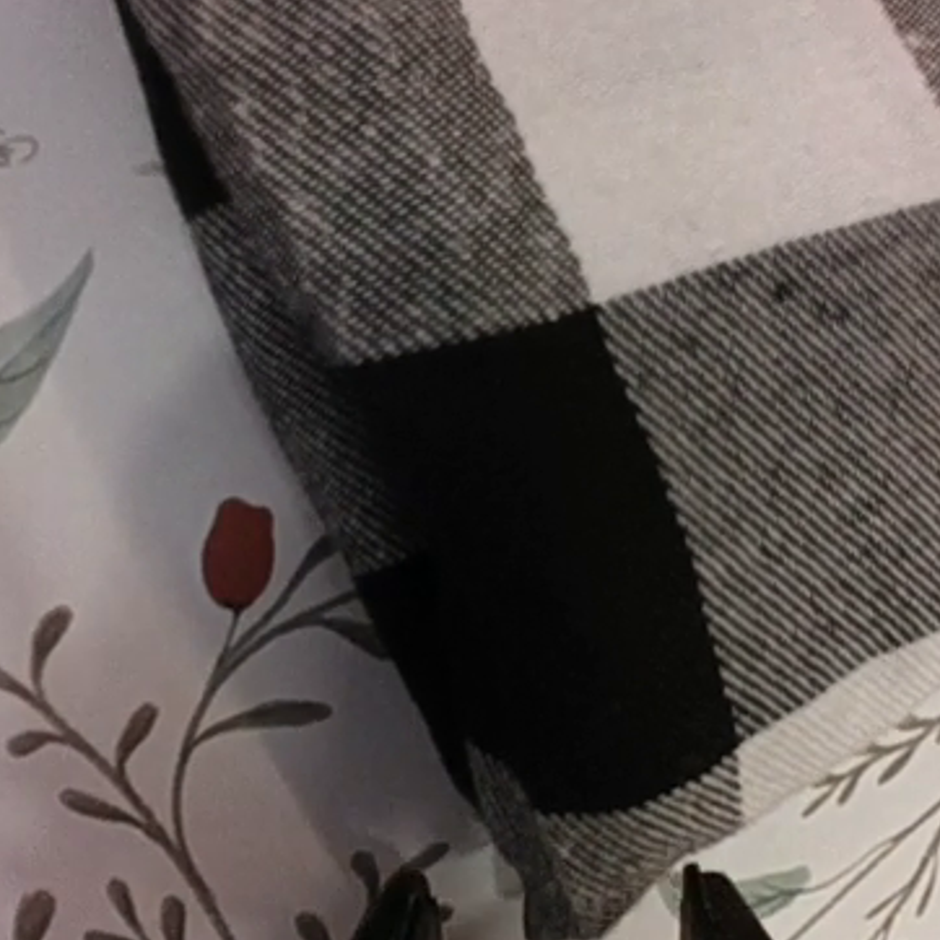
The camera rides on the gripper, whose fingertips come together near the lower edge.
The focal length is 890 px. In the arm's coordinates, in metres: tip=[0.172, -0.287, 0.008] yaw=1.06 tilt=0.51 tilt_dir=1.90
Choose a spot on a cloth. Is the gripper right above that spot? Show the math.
Cloth: at (749, 263)
Spot straight below the gripper: (541, 881)
Error right in the picture ≈ 0.007 m
Error up in the picture ≈ 0.068 m
Picture right, in the arm's axes = (cos(yaw), sin(yaw)) = (cos(1.06), sin(1.06)) = (0.489, 0.872)
Picture up, in the arm's axes = (-sin(yaw), cos(yaw)) = (-0.872, 0.489)
Move = error right × picture right + error up × picture up = 0.007 × (0.489, 0.872) + 0.068 × (-0.872, 0.489) = (-0.056, 0.039) m
New position = tip + move = (0.172, -0.287) + (-0.056, 0.039) = (0.116, -0.248) m
Length of the move = √((-0.056)² + 0.039²) = 0.068 m
Lined up (within 0.02 m)? 0.068 ≥ 0.02, so no
